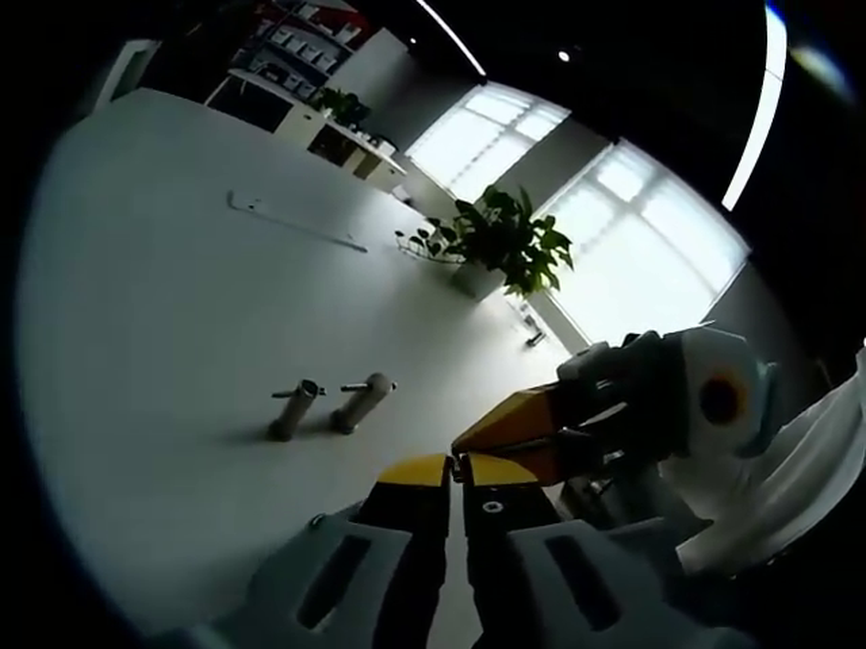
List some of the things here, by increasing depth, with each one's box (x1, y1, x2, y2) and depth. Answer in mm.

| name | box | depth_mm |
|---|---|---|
| gray metal cylinder | [268, 380, 323, 441] | 156 |
| gray metal cylinder | [330, 373, 396, 434] | 208 |
| green potted plant | [396, 185, 572, 300] | 785 |
| white cabinet | [275, 103, 326, 149] | 1822 |
| white window blind | [544, 143, 748, 343] | 2000 |
| green potted plant | [311, 87, 369, 126] | 2328 |
| white cabinet | [365, 162, 403, 193] | 2859 |
| white window blind | [407, 84, 568, 201] | 2977 |

